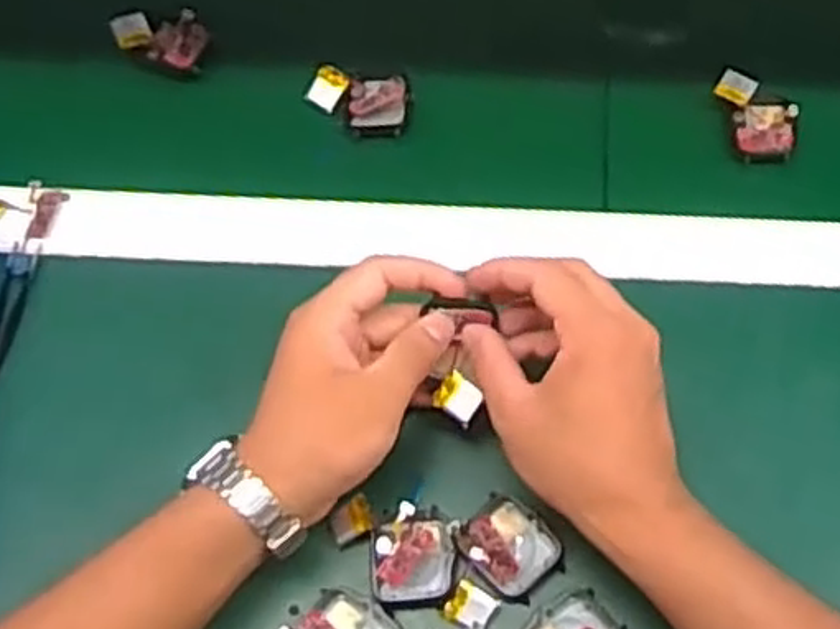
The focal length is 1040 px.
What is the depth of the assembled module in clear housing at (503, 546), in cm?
48.4
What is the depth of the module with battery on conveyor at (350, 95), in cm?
59.7
